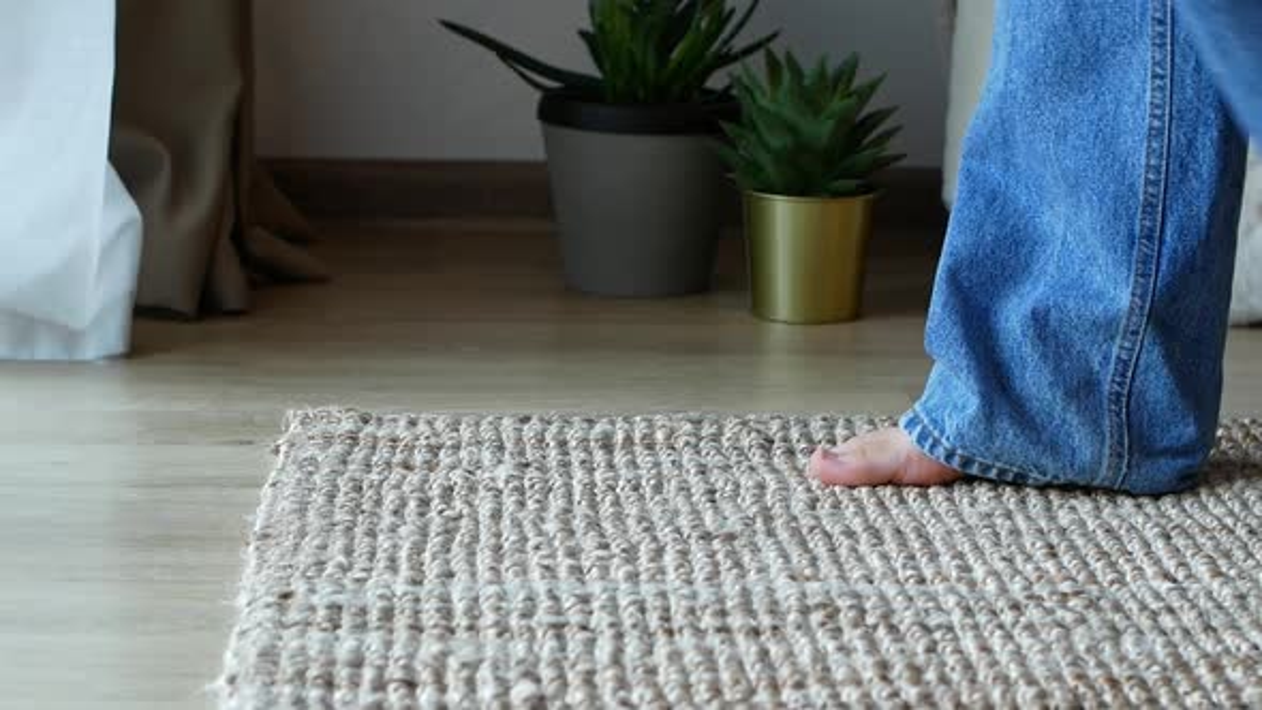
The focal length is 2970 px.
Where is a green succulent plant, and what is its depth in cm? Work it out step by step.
Position in the image: (809, 129)
Opposite edges: (724, 125), (897, 133)
Size in pixels = √((897 − 724)² + (133 − 125)²) = 173 px
Actual size ≈ 14.3 cm
Depth = focal length × actual size / size in pixels = 2970 × 14.3 / 173 = 245.5 cm
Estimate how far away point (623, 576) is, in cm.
184.1
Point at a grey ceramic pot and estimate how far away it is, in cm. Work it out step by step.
Position in the image: (634, 195)
Opposite edges: (599, 105), (672, 294)
Size in pixels = √((672 − 599)² + (294 − 105)²) = 203 px
Actual size ≈ 17.4 cm
Depth = focal length × actual size / size in pixels = 2970 × 17.4 / 203 = 254.6 cm
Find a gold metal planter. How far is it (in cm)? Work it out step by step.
Position in the image: (807, 255)
Opposite edges: (805, 197), (809, 321)
Size in pixels = √((809 − 805)² + (321 − 197)²) = 124 px
Actual size ≈ 10.3 cm
Depth = focal length × actual size / size in pixels = 2970 × 10.3 / 124 = 246.7 cm
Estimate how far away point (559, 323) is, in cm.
245.6
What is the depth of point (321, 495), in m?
1.958
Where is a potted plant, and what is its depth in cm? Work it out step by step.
Position in the image: (807, 184)
Opposite edges: (792, 54), (807, 321)
Size in pixels = √((807 − 792)² + (321 − 54)²) = 267 px
Actual size ≈ 22.2 cm
Depth = focal length × actual size / size in pixels = 2970 × 22.2 / 267 = 246.9 cm
